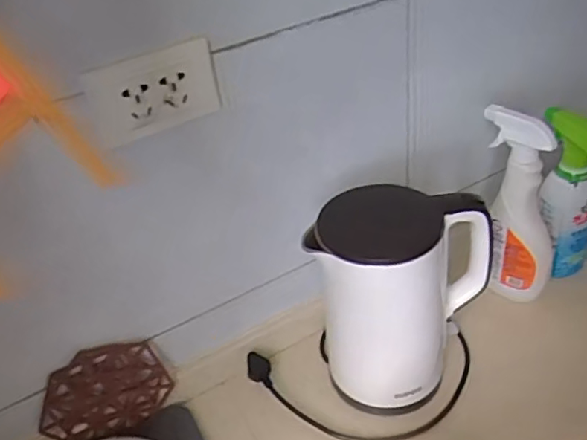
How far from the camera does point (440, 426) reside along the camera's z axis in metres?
0.660

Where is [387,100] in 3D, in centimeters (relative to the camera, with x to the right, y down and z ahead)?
(11.2, -14.2, 67.9)

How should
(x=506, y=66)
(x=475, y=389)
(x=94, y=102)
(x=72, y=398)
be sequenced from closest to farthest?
(x=94, y=102)
(x=72, y=398)
(x=475, y=389)
(x=506, y=66)

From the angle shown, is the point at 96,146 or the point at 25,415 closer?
the point at 96,146

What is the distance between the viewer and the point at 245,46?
21.16 inches

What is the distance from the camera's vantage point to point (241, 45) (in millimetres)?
534

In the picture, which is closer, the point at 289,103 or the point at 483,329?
the point at 289,103

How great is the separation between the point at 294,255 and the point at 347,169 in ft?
0.394

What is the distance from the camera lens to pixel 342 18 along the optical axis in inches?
22.85

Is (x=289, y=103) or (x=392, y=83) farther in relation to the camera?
(x=392, y=83)

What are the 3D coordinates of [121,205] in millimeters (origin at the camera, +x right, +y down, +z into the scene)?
(-170, -14, 562)

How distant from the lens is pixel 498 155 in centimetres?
81.6

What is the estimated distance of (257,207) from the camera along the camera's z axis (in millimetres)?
629

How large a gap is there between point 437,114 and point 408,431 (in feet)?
1.307

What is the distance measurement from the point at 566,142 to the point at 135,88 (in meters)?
0.527

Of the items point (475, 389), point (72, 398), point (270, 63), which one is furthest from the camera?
point (475, 389)

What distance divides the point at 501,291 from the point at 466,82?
33.9cm

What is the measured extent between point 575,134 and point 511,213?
0.126 metres

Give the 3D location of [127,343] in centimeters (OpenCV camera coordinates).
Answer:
(-18.6, 13.8, 63.7)

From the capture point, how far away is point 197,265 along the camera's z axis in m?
0.635

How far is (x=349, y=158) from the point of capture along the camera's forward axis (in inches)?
26.40

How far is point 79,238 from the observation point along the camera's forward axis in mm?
566

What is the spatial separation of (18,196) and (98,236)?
8.5cm
